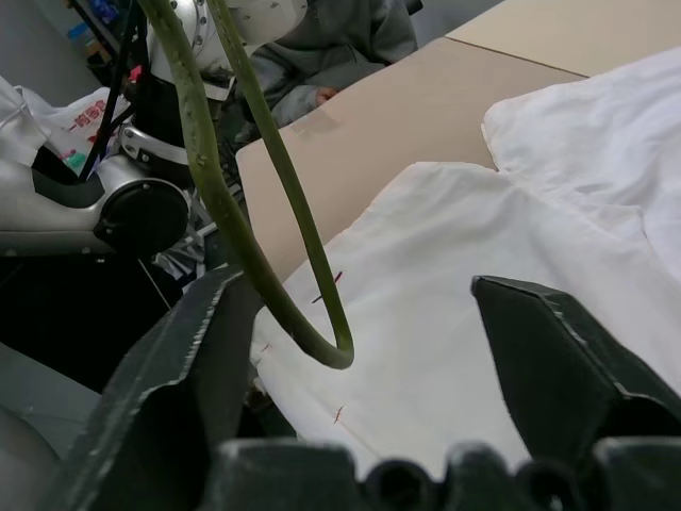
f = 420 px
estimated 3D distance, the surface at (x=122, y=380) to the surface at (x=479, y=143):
40 cm.
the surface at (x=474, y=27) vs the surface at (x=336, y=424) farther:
The surface at (x=474, y=27).
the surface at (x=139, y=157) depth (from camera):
30 cm.
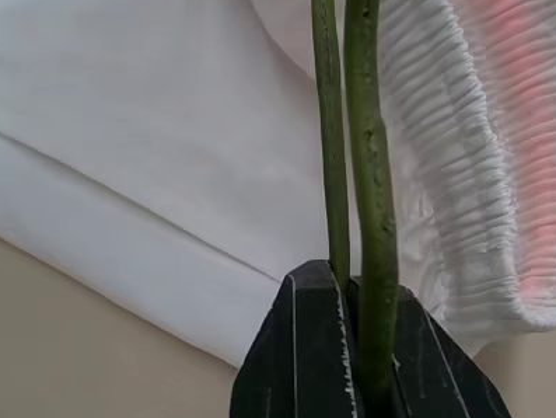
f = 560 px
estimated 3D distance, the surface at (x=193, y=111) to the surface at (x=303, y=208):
5 cm.
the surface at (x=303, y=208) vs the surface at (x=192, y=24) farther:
The surface at (x=192, y=24).
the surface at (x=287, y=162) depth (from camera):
17 cm.
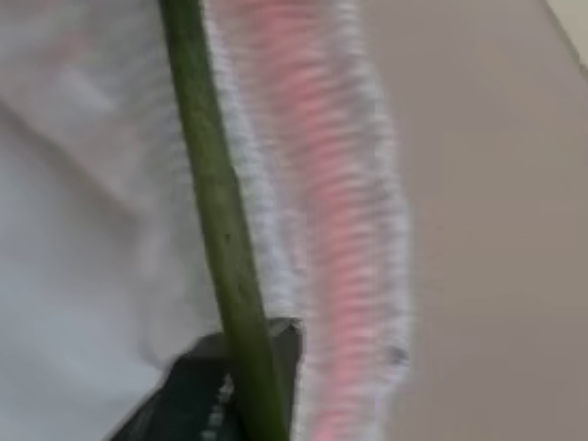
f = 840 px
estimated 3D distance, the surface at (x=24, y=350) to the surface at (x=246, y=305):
10 cm.
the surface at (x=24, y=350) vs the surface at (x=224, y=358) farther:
The surface at (x=24, y=350).
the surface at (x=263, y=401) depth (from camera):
8 cm.
